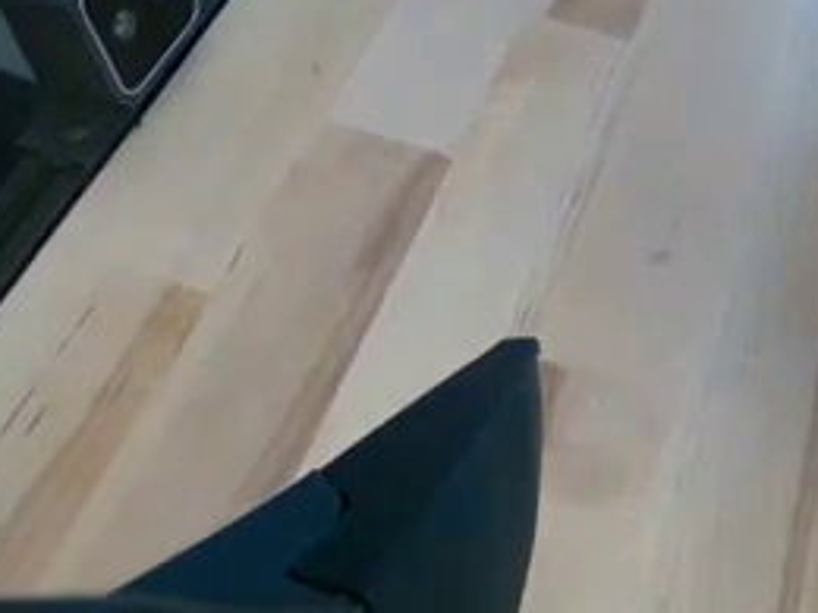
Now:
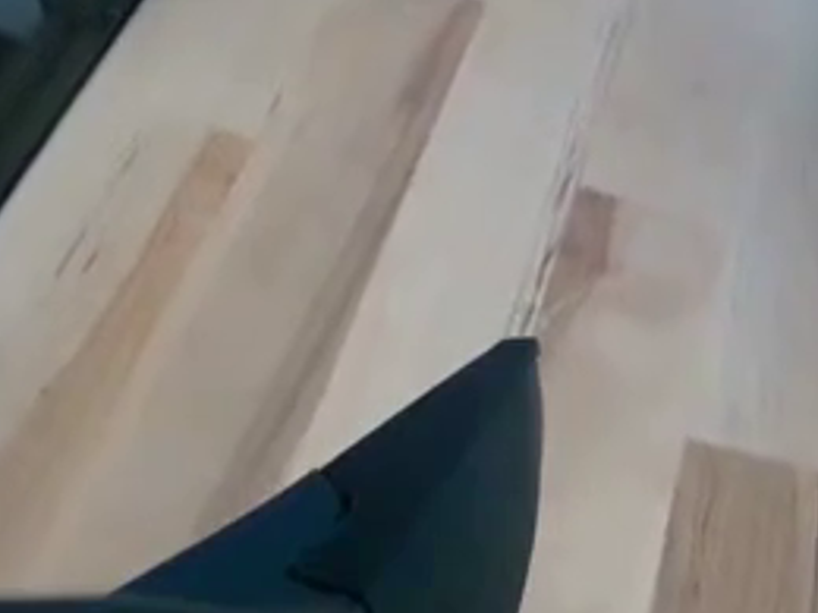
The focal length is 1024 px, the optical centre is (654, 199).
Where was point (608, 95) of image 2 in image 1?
[566, 259]
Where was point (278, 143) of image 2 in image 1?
[234, 300]
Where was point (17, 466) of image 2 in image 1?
out of view
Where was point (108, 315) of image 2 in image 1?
[48, 478]
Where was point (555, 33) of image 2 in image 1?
[519, 191]
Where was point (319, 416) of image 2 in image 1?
hidden
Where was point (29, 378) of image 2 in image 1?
out of view
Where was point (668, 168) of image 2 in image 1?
[620, 337]
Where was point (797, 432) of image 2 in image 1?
out of view
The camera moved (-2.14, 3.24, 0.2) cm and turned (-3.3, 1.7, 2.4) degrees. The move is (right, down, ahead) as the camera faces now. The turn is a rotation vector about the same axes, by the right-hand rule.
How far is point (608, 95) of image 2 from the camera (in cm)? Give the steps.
Match in image 1: (566, 259)
Lens distortion: small
Corrected for the turn = (566, 259) rotated by (3.3, -1.7, -2.4) degrees = (537, 204)
Parallax in y = 204 − 95 = 109 px
Pixels from centre = 204 − 199 = 5 px
Depth = (focal length × move down − pixels from centre × move ahead) / parallax = (1024 × 3.24 − 5 × 0.2) / 109 = (3317.76 − 1) / 109 = 3316.76 / 109 = 30.4 cm
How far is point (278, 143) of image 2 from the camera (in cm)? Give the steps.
Match in image 1: (234, 300)
Lens distortion: small
Corrected for the turn = (234, 300) rotated by (3.3, -1.7, -2.4) degrees = (203, 260)
Parallax in y = 260 − 143 = 117 px
Pixels from centre = 260 − 199 = 61 px
Depth = (focal length × move down − pixels from centre × move ahead) / parallax = (1024 × 3.24 − 61 × 0.2) / 117 = (3317.76 − 12.2) / 117 = 3305.56 / 117 = 28.3 cm
